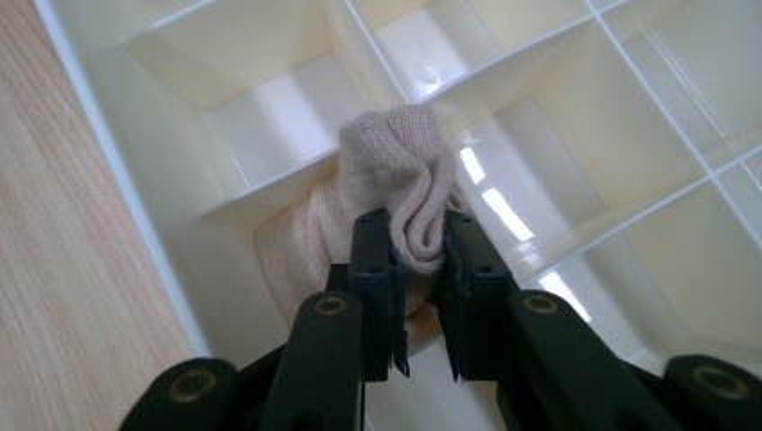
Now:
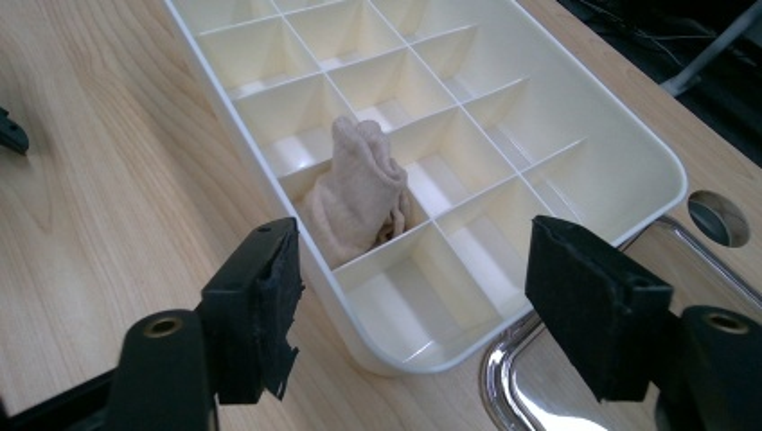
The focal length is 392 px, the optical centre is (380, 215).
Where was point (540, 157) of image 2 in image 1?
[729, 104]
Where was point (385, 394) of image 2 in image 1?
out of view
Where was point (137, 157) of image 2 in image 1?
[49, 121]
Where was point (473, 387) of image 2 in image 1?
out of view
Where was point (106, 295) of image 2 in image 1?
[20, 350]
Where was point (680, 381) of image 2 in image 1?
on the gripper
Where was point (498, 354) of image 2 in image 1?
out of view
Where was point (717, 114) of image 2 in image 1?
out of view
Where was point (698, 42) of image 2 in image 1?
out of view
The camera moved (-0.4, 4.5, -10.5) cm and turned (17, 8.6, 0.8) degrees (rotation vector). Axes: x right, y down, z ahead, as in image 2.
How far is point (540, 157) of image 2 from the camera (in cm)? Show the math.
In image 1: (729, 104)
Lens distortion: small
With the camera's turn undone = (729, 104) rotated by (-17, -8.6, -0.8) degrees = (625, 225)
Shift in x = 625 − 540 = 85 px
Pixels from centre = 625 − 380 = 245 px
Depth = (focal length × move right − pixels from centre × move ahead) ÷ shift = (392 × (-0.4) − 245 × (-10.5)) ÷ 85 = (-156.8 − (-2572.5)) ÷ 85 = 2415.7 ÷ 85 = 28.4 cm
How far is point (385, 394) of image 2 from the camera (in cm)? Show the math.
In image 1: out of view, so can't triangulate
Depth ≈ 20.4 cm
